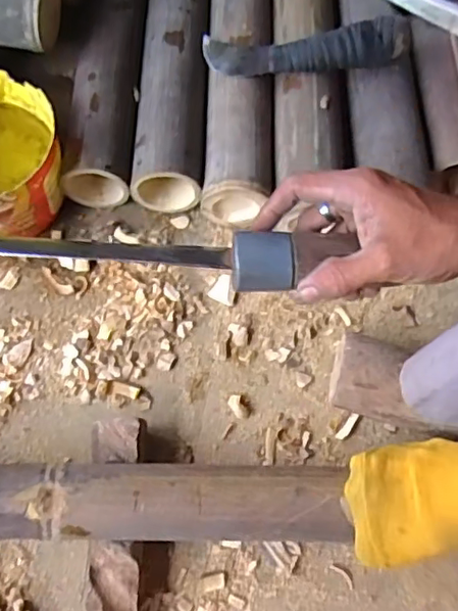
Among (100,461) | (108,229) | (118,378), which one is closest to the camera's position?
(100,461)

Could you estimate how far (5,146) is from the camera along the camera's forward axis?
62.5 cm

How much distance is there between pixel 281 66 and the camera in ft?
2.002

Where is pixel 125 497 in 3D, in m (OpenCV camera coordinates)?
(-0.078, 0.144, 0.449)

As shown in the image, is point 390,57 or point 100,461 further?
point 390,57

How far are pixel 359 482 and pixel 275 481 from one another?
2.49 inches

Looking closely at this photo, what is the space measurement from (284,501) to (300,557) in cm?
8.3

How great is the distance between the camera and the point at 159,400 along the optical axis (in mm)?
560

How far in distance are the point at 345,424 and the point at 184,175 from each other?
278 mm

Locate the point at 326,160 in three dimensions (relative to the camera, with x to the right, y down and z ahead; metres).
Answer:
(0.093, -0.139, 0.581)

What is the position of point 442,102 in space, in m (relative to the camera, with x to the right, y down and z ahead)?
(0.213, -0.204, 0.617)

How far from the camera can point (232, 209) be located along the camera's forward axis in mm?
596

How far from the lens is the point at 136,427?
1.660 feet

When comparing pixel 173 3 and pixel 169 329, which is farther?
pixel 173 3

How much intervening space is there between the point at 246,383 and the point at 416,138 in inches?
11.36

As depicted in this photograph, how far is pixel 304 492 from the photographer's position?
1.546ft

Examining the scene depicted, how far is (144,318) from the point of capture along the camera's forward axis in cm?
58.1

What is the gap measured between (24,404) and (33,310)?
94 millimetres

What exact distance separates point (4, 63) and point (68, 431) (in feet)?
1.374

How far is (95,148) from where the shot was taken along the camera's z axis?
0.575 meters

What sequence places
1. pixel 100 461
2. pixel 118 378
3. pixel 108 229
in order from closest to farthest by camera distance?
pixel 100 461 → pixel 118 378 → pixel 108 229

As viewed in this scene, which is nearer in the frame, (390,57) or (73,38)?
(390,57)

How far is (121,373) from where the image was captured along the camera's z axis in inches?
22.14
